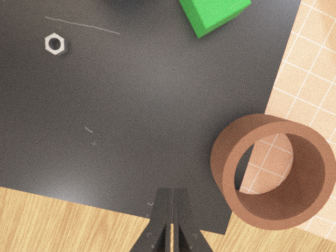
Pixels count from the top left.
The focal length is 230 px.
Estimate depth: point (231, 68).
22.3 centimeters.

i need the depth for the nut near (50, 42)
21.0 centimeters.

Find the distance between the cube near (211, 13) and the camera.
17.8 centimeters.

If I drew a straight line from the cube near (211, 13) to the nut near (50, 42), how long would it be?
14.3 centimeters.

